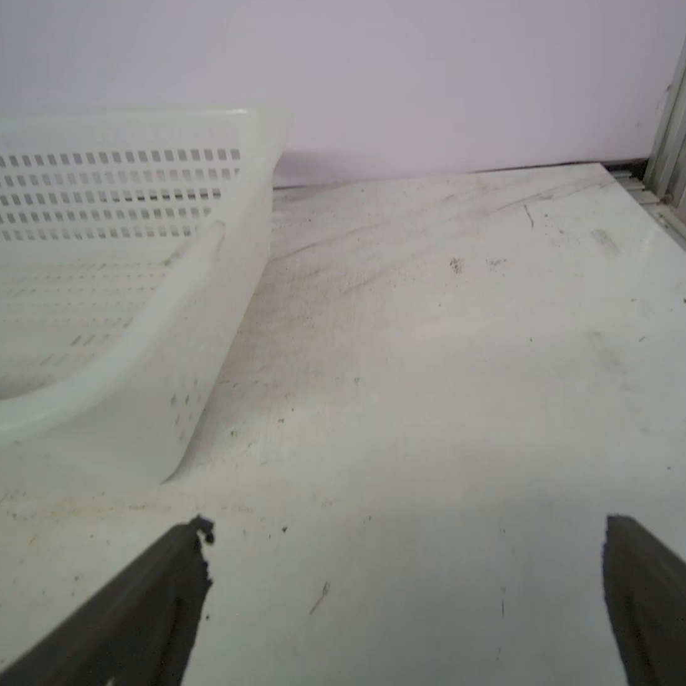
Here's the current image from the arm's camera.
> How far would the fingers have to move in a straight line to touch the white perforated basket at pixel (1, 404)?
4.6 inches
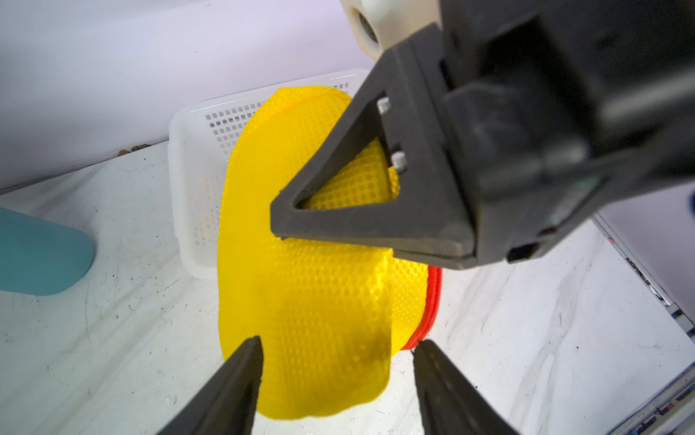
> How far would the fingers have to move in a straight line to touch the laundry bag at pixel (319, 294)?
0.9 inches
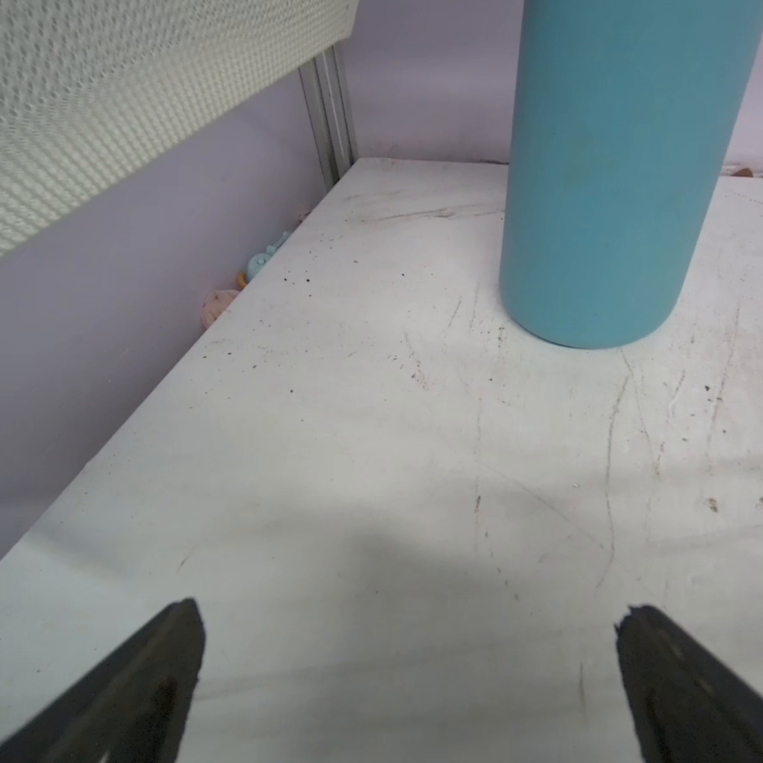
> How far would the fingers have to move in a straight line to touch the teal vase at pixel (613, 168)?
6.7 inches
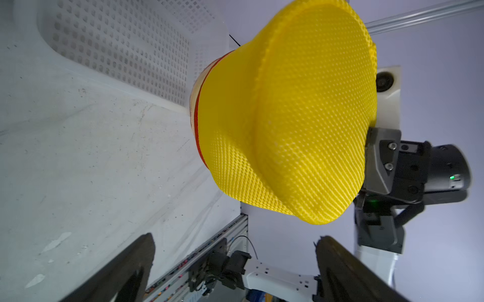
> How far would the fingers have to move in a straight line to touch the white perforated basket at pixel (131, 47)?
15.8 inches
